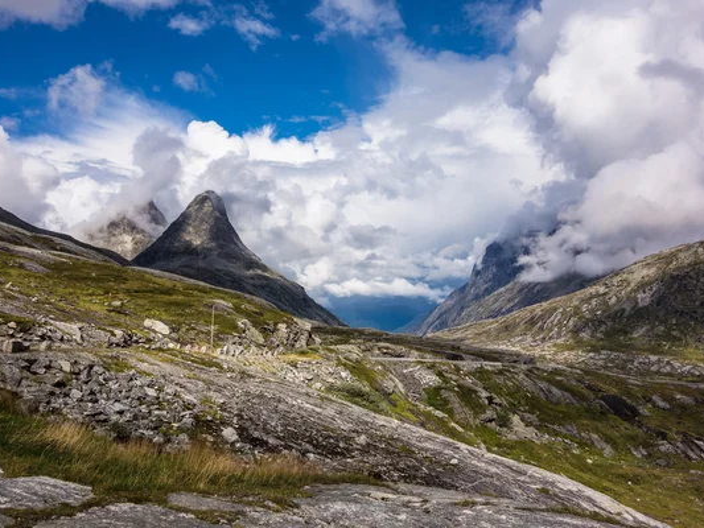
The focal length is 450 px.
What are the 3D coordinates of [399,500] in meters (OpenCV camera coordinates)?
(1.83, 9.19, 17.62)

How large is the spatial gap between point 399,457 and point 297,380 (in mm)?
26227

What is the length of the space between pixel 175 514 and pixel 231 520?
4.61 ft

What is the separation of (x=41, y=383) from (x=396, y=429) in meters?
27.9

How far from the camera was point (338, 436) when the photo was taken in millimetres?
31804

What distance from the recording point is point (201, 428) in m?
24.3

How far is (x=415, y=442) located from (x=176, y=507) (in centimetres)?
2843

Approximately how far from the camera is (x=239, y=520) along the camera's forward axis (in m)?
11.6

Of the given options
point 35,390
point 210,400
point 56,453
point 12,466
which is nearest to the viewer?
point 12,466

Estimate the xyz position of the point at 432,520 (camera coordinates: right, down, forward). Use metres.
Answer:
(2.64, 8.47, 15.01)

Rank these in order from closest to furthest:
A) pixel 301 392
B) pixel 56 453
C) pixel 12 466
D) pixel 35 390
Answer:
pixel 12 466 < pixel 56 453 < pixel 35 390 < pixel 301 392

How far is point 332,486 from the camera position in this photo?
1881 centimetres

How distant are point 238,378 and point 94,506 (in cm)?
3174

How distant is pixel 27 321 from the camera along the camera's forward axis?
131 feet

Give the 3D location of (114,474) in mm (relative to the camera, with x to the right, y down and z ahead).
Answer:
(-7408, 6574, 14037)

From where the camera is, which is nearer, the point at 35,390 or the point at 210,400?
the point at 35,390

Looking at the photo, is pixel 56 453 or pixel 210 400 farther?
pixel 210 400

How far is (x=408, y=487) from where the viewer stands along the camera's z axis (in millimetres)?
22303

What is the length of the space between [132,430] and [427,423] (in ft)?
214

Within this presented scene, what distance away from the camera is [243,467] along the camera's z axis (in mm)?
18063

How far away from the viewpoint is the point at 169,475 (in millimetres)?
14919

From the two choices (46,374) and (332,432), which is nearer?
(46,374)

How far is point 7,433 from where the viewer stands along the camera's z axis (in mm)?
15434
